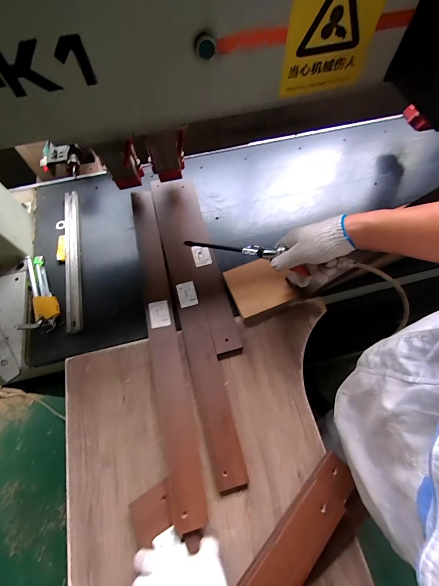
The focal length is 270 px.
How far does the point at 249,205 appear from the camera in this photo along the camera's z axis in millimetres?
746

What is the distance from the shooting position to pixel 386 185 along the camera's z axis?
753mm

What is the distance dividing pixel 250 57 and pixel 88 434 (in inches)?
27.73

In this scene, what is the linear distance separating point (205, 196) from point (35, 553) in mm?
1512

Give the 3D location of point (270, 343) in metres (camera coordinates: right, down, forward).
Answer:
(0.113, 0.111, 0.595)

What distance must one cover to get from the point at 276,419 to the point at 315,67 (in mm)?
627

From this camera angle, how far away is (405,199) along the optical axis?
29.14 inches

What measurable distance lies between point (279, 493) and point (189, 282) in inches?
17.76

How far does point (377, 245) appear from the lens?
16.03 inches

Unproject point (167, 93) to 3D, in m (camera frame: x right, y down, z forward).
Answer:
(-0.089, -0.344, 0.467)

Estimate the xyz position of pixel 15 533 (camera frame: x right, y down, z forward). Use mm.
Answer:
(-829, 977, 1113)

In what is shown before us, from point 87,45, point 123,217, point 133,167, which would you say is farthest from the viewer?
point 123,217

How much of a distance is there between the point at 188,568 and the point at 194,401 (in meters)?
0.234

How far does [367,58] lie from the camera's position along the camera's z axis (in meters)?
0.432

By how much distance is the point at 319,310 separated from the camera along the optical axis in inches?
24.49

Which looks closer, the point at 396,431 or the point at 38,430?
the point at 396,431

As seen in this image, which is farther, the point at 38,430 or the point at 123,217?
the point at 38,430

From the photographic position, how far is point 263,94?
1.515 feet

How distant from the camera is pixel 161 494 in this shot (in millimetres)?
473

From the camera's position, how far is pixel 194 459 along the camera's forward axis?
499 millimetres

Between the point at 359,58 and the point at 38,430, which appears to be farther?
the point at 38,430

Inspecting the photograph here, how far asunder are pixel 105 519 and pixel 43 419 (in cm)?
102.3

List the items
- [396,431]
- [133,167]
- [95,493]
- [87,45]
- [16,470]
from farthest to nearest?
[16,470] → [133,167] → [95,493] → [87,45] → [396,431]
